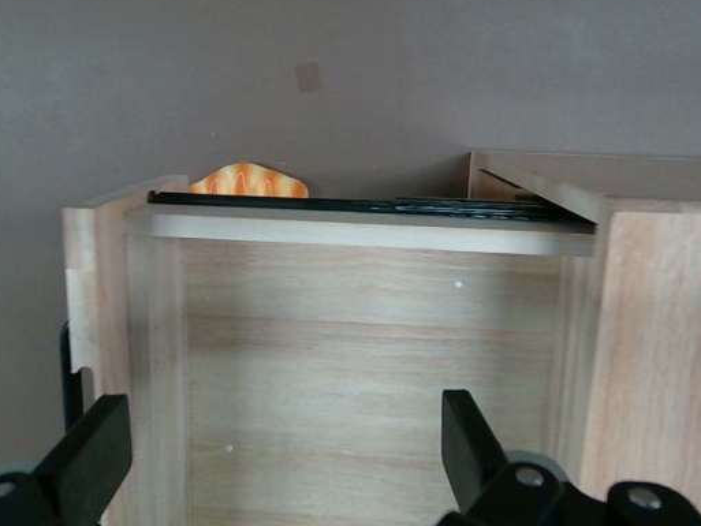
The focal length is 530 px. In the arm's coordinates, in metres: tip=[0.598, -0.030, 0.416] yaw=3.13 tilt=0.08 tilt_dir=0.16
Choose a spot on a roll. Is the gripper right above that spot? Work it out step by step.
Roll: pixel (246, 183)
Going straight down, the gripper lands at: (338, 185)
Error right in the picture ≈ -0.092 m
Error up in the picture ≈ 0.007 m
Picture right, in the arm's axes = (cos(yaw), sin(yaw)) = (cos(3.13), sin(3.13)) = (-1.000, 0.012)
Picture up, in the arm's axes = (-sin(yaw), cos(yaw)) = (-0.012, -1.000)
Move = error right · picture right + error up · picture up = -0.092 · (-1.000, 0.012) + 0.007 · (-0.012, -1.000) = (0.092, -0.008) m
Target = tip + move = (0.598, -0.030) + (0.092, -0.008) = (0.690, -0.038) m
Distance to move = √(0.092² + (-0.008)²) = 0.092 m
Lined up (within 0.02 m)? 0.092 ≥ 0.02, so no
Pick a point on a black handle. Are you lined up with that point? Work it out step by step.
Black handle: pixel (71, 387)
Going straight down, the gripper lands at: (338, 185)
Error right in the picture ≈ -0.160 m
Error up in the picture ≈ -0.092 m
Picture right, in the arm's axes = (cos(yaw), sin(yaw)) = (cos(3.13), sin(3.13)) = (-1.000, 0.012)
Picture up, in the arm's axes = (-sin(yaw), cos(yaw)) = (-0.012, -1.000)
Move = error right · picture right + error up · picture up = -0.160 · (-1.000, 0.012) + (-0.092) · (-0.012, -1.000) = (0.161, 0.090) m
Target = tip + move = (0.598, -0.030) + (0.161, 0.090) = (0.759, 0.060) m
Distance to move = √(0.161² + 0.090²) = 0.184 m
Lined up (within 0.02 m)? 0.184 ≥ 0.02, so no
